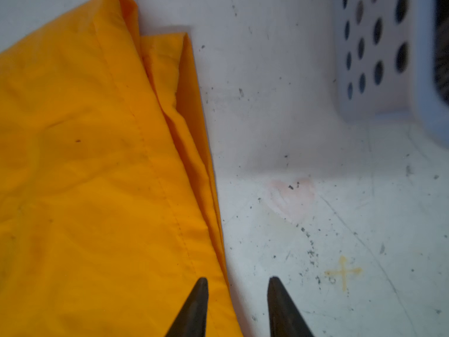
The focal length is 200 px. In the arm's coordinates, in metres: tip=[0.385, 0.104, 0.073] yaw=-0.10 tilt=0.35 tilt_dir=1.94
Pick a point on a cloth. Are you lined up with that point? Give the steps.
Cloth: pixel (90, 224)
Spot straight below the gripper: (248, 231)
Offset right in the image ≈ -0.119 m
Offset up in the image ≈ 0.006 m
Image right, in the arm's axes = (cos(yaw), sin(yaw)) = (cos(-0.10), sin(-0.10)) = (0.995, -0.100)
Image up, in the arm's axes = (-sin(yaw), cos(yaw)) = (0.100, 0.995)
Move = offset right · image right + offset up · image up = -0.119 · (0.995, -0.100) + 0.006 · (0.100, 0.995) = (-0.118, 0.018) m
Target = tip + move = (0.385, 0.104) + (-0.118, 0.018) = (0.267, 0.122) m
Distance to move = √((-0.118)² + 0.018²) = 0.119 m
Lined up (within 0.02 m)? 0.119 ≥ 0.02, so no
